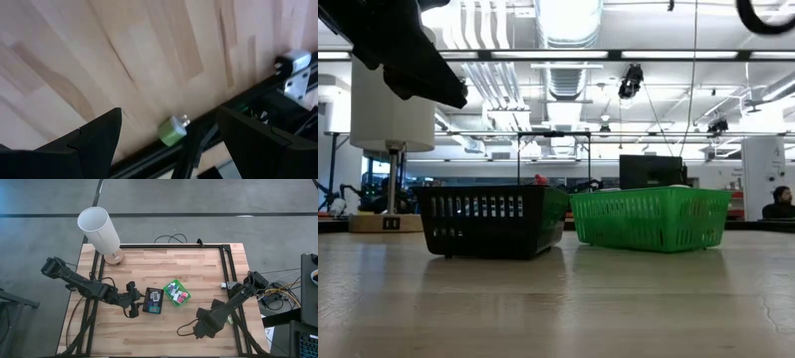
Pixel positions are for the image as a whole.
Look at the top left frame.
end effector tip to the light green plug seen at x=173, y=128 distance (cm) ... 14.1
